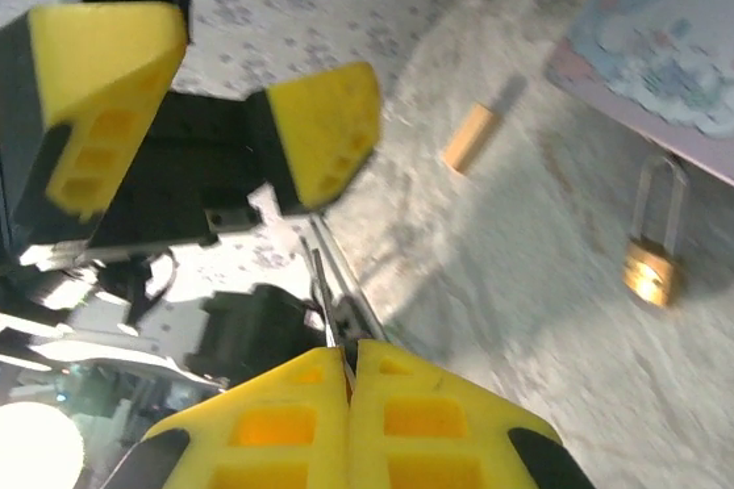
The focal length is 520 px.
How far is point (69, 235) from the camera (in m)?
0.150
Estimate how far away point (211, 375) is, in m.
0.377
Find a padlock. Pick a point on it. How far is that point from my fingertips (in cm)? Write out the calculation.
Where the fingertips would meet: pixel (348, 372), depth ≈ 9.3 cm
Padlock: pixel (651, 268), depth ≈ 25.0 cm
Forward = object depth - fingertip depth = 25.0 - 9.3 = 15.7 cm
Right of the fingertips ≈ 15.1 cm
Down from the fingertips ≈ 0.9 cm
Distance = √(forward² + right² + down²) = √(15.7² + 15.1² + 0.9²) = 21.8 cm
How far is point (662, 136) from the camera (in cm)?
21.0
